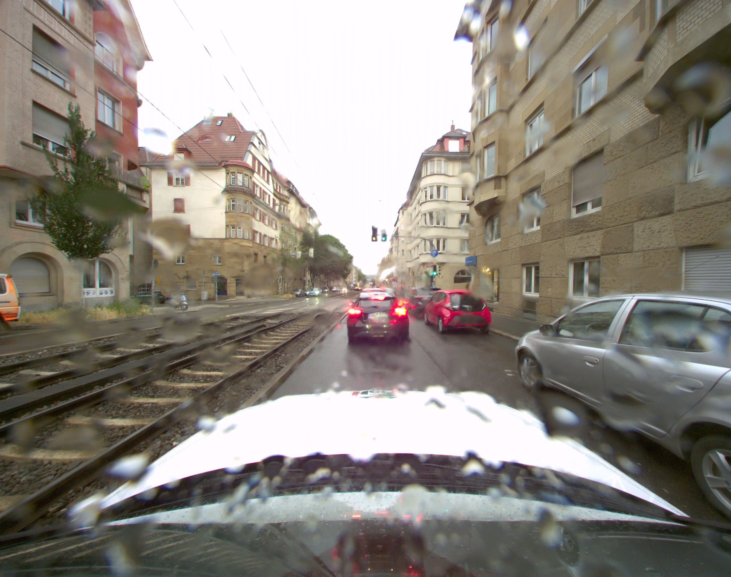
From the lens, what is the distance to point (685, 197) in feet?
19.3

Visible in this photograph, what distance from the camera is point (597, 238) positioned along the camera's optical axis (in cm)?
824

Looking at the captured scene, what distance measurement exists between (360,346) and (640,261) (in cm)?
744

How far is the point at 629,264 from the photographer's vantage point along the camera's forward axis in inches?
284

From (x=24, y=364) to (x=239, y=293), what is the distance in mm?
31871

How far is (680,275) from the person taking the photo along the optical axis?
20.1ft

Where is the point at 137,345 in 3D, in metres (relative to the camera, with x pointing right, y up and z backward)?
(-6.63, -1.64, -7.78)

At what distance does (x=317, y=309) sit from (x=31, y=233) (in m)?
14.3

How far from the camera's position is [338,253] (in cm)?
6256

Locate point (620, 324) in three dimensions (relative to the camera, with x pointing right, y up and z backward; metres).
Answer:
(2.48, -0.37, -2.71)

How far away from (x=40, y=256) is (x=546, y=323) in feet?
69.9

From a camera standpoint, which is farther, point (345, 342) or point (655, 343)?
point (345, 342)

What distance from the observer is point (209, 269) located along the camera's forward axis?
98.0 ft

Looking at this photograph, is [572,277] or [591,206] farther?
[572,277]

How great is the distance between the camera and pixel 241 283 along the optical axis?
43.4m

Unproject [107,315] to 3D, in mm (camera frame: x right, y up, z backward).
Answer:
(-11620, -1226, -12056)

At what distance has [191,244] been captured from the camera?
34280 mm

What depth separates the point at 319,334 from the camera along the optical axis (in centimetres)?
880

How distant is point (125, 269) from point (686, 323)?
24.4m

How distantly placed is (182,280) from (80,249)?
2532cm

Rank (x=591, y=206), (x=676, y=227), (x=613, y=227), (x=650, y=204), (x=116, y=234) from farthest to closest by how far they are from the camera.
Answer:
(x=116, y=234), (x=591, y=206), (x=613, y=227), (x=650, y=204), (x=676, y=227)

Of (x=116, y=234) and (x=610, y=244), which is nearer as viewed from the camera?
(x=610, y=244)

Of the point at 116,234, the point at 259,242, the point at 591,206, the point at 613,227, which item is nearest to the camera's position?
the point at 613,227
